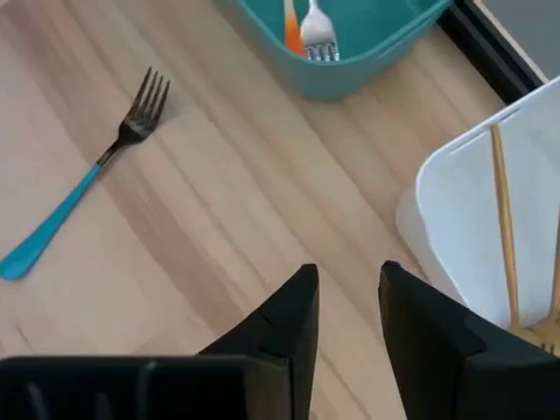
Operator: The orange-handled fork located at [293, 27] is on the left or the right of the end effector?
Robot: left
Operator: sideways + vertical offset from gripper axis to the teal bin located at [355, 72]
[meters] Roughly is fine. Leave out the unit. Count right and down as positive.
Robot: 0.01, -0.05
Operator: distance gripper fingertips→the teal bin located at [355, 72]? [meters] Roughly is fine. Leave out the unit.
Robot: 0.15
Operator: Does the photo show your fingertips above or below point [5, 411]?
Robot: above
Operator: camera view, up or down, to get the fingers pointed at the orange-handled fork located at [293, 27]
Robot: up
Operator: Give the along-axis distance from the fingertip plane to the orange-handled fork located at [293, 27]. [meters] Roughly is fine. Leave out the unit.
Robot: 0.22
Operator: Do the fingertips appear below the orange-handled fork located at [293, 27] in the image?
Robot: yes
